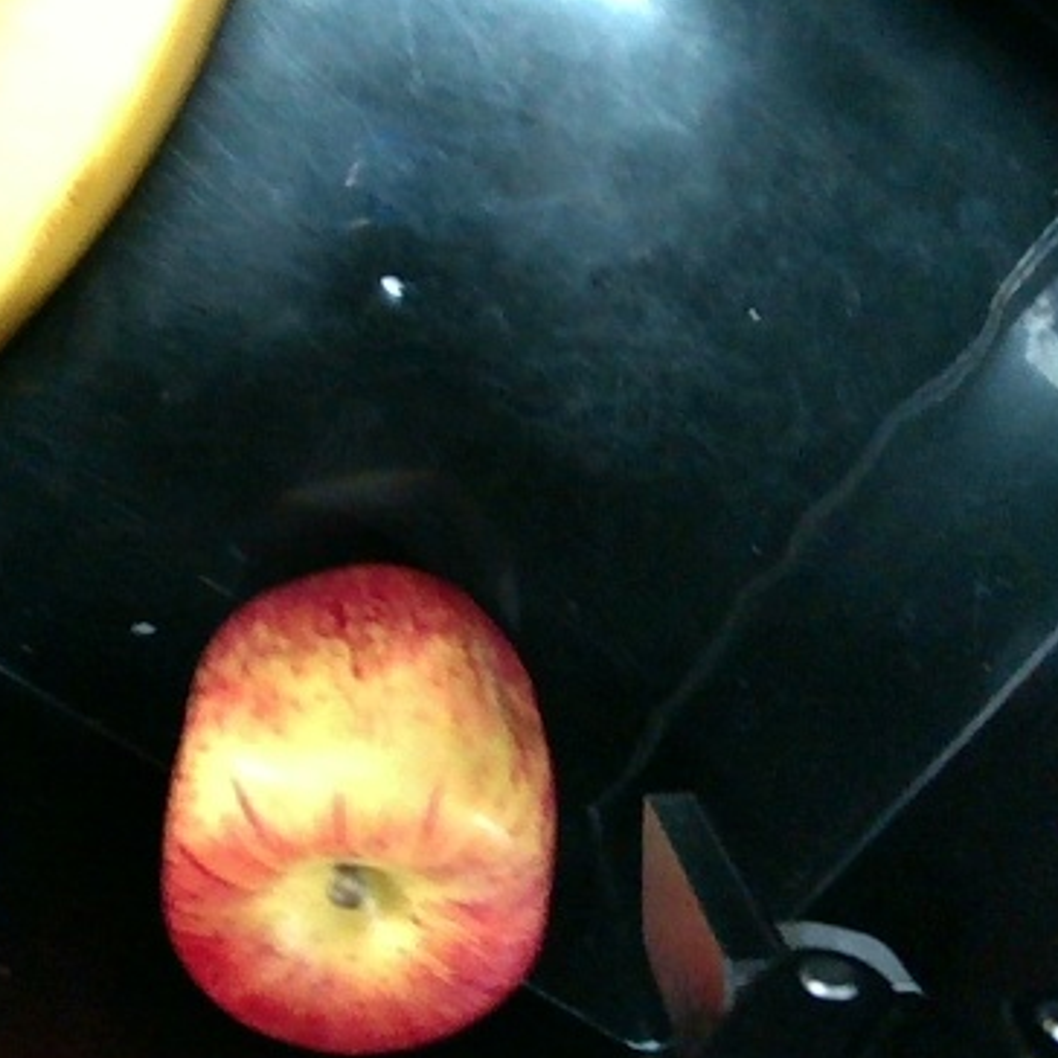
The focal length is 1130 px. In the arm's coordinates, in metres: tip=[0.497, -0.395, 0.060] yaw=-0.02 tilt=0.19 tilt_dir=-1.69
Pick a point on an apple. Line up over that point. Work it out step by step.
Apple: at (358, 850)
Where the gripper would land: (320, 815)
Offset right in the image ~ 0.006 m
Offset up in the image ~ -0.006 m
Image right, in the arm's axes = (cos(yaw), sin(yaw)) = (cos(-0.02), sin(-0.02)) = (1.000, -0.020)
Image up, in the arm's axes = (-sin(yaw), cos(yaw)) = (0.020, 1.000)
Move = offset right * image right + offset up * image up = 0.006 * (1.000, -0.020) + (-0.006) * (0.020, 1.000) = (0.006, -0.006) m
New position = tip + move = (0.497, -0.395) + (0.006, -0.006) = (0.503, -0.401) m
Distance to move = sqrt(0.006**2 + (-0.006)**2) = 0.008 m
Lined up already (within 0.02 m)? 0.008 < 0.02, so yes
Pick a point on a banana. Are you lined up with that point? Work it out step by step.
Banana: at (42, 97)
Where the gripper would land: (320, 815)
Offset right in the image ~ -0.039 m
Offset up in the image ~ 0.103 m
Image right, in the arm's axes = (cos(yaw), sin(yaw)) = (cos(-0.02), sin(-0.02)) = (1.000, -0.020)
Image up, in the arm's axes = (-sin(yaw), cos(yaw)) = (0.020, 1.000)
Move = offset right * image right + offset up * image up = -0.039 * (1.000, -0.020) + 0.103 * (0.020, 1.000) = (-0.037, 0.104) m
New position = tip + move = (0.497, -0.395) + (-0.037, 0.104) = (0.460, -0.291) m
Distance to move = sqrt((-0.037)**2 + 0.104**2) = 0.110 m
Lined up (within 0.02 m)? 0.110 >= 0.02, so no
